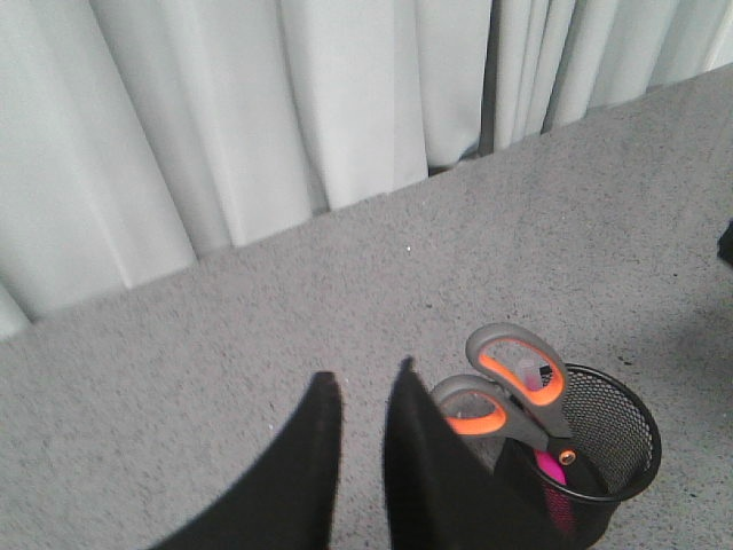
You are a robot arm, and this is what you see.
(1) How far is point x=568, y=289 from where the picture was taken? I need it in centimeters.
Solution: Its depth is about 54.7 centimeters.
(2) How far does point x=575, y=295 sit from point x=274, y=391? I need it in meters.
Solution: I get 0.295 meters.
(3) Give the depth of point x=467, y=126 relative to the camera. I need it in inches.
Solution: It's 27.8 inches away.
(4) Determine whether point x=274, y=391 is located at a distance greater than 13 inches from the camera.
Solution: Yes.
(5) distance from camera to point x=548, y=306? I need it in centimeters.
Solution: 53.2 centimeters.
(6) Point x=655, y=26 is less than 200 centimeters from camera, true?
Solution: Yes.
